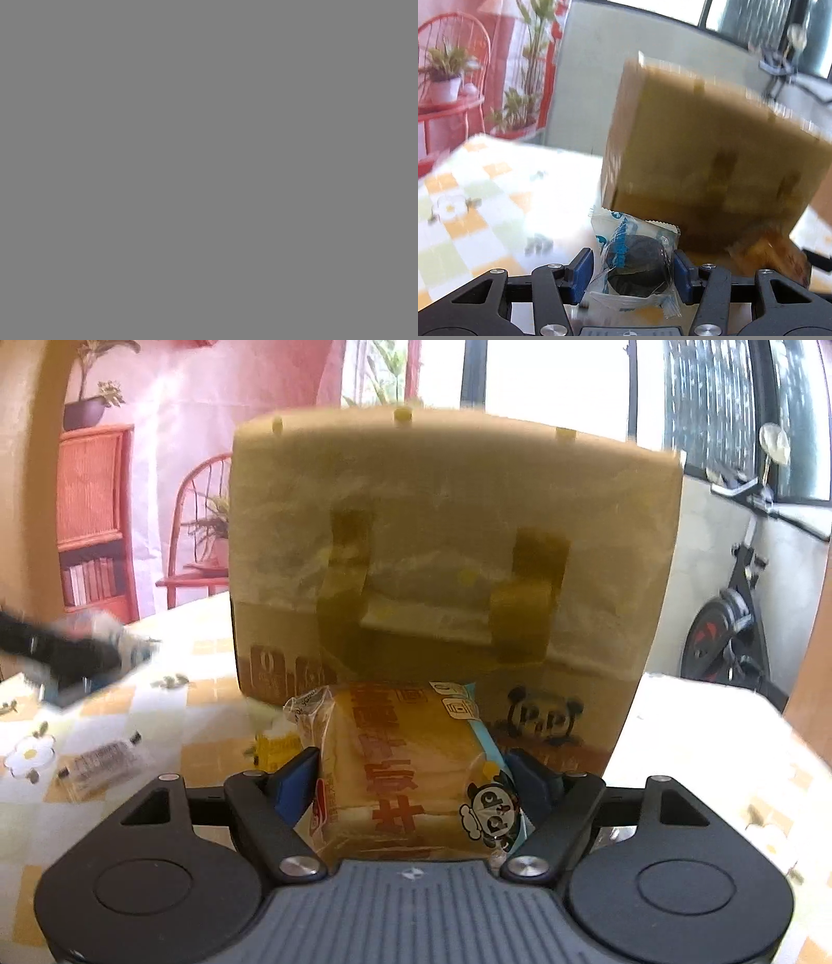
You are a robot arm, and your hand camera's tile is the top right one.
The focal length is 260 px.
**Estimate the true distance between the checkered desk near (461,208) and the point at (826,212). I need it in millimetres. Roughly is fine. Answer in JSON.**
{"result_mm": 912}

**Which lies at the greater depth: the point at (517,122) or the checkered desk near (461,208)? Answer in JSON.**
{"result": "point at (517,122)"}

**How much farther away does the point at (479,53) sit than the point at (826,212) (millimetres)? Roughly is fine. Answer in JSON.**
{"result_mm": 211}

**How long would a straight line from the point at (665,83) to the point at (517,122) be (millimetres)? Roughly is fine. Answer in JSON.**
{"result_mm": 1124}

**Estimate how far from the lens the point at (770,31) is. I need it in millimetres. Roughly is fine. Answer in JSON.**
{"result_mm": 1735}

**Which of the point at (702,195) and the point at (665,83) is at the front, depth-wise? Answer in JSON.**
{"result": "point at (665,83)"}

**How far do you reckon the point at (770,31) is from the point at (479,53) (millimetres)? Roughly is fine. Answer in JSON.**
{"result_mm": 2110}

